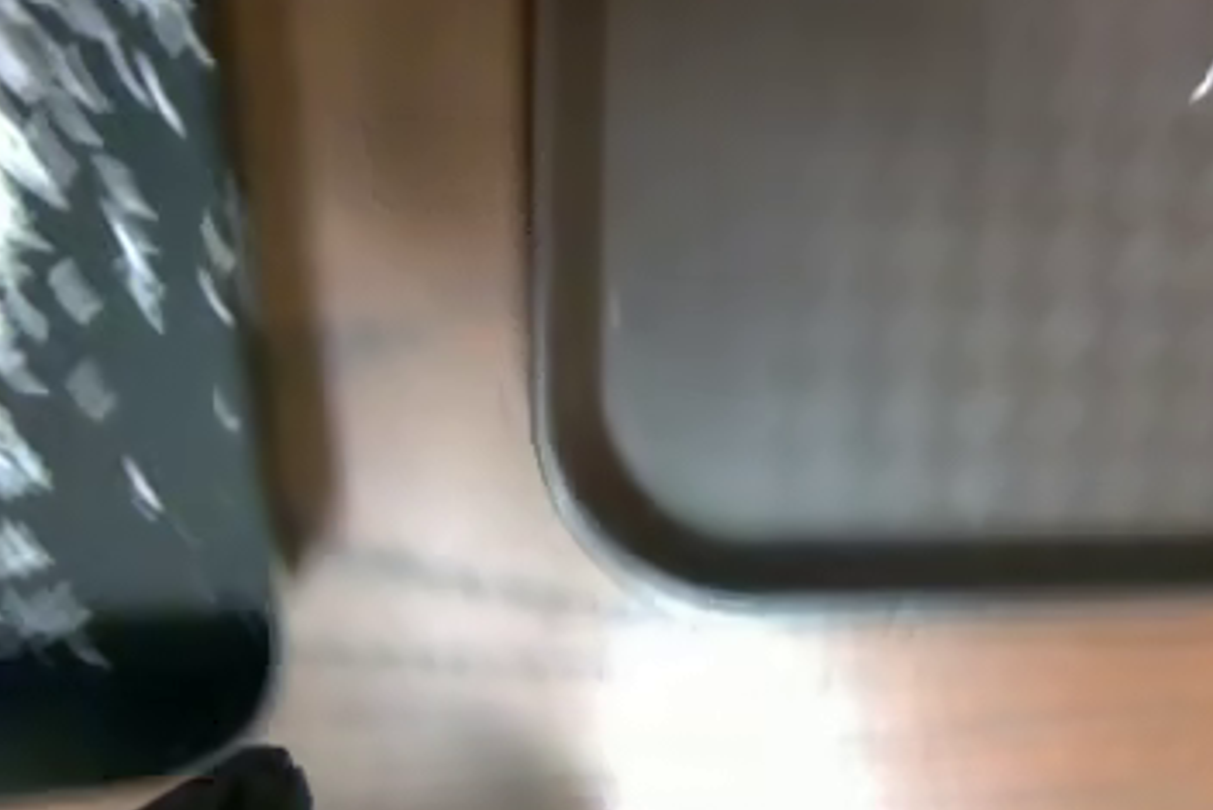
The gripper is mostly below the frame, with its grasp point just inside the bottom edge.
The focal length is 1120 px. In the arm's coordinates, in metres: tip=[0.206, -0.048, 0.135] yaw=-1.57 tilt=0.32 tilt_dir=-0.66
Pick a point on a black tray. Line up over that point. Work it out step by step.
Black tray: at (1204, 160)
Spot straight below the gripper: (629, 421)
Gap right in the picture ≈ 0.130 m
Gap up in the picture ≈ 0.056 m
Picture right, in the arm's axes = (cos(yaw), sin(yaw)) = (cos(-1.57), sin(-1.57)) = (0.001, -1.000)
Picture up, in the arm's axes = (-sin(yaw), cos(yaw)) = (1.000, 0.001)
Move = gap right × picture right + gap up × picture up = 0.130 × (0.001, -1.000) + 0.056 × (1.000, 0.001) = (0.056, -0.130) m
Goal = tip + move = (0.206, -0.048) + (0.056, -0.130) = (0.262, -0.178) m
Length of the move = √(0.056² + (-0.130)²) = 0.142 m
Lined up already (within 0.02 m)? 0.142 ≥ 0.02, so no
